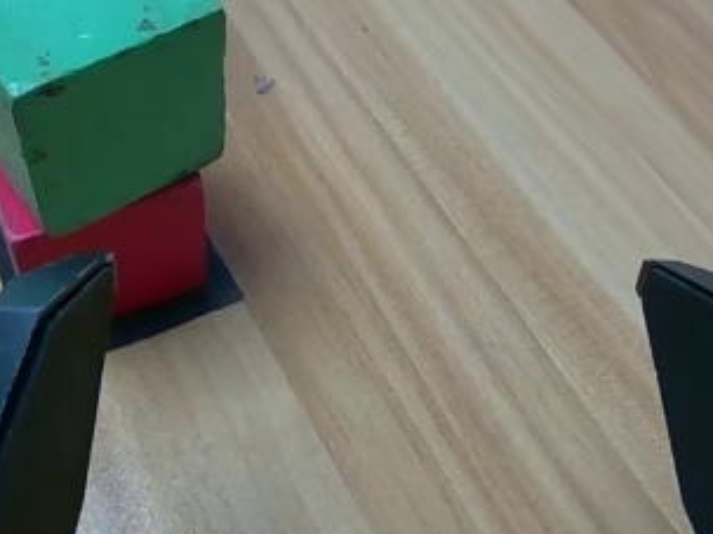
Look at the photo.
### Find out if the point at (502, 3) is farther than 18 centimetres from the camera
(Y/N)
Y

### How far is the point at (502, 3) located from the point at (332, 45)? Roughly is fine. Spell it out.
Six centimetres

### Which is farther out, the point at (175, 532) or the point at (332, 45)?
The point at (332, 45)

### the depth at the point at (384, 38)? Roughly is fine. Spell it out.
Twenty-seven centimetres

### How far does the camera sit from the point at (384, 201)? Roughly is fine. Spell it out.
Twenty-four centimetres

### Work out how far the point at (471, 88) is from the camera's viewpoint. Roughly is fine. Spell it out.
Twenty-six centimetres

